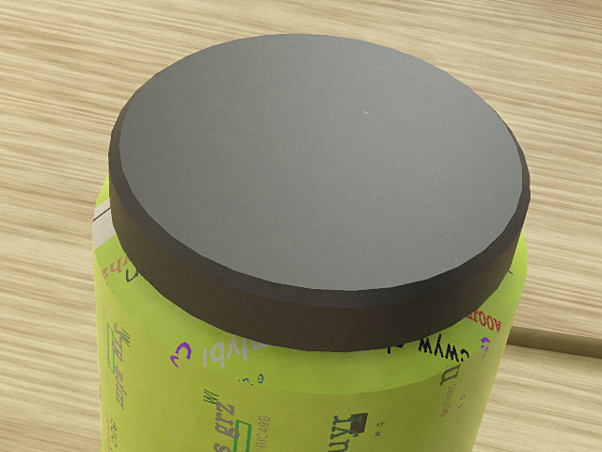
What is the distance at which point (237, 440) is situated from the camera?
0.21 m

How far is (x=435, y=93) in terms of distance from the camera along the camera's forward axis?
0.23 meters

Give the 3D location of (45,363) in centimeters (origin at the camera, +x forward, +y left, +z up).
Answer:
(31.8, 7.1, -3.8)

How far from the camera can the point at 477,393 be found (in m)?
0.22

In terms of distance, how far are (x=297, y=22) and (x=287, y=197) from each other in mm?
265

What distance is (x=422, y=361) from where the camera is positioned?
0.662 feet

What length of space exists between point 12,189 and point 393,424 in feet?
0.66

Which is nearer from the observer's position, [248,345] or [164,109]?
[248,345]

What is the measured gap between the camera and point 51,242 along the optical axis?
35.3cm

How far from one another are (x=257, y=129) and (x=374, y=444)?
0.205ft

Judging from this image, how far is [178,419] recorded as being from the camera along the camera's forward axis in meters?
0.21

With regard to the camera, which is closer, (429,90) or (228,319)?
(228,319)

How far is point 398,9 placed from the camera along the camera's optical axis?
0.47 metres

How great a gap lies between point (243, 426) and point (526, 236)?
192 millimetres

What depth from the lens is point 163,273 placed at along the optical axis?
0.20 metres

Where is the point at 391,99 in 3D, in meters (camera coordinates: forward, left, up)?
(0.228, -0.018, 0.025)

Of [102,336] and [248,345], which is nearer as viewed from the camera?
[248,345]
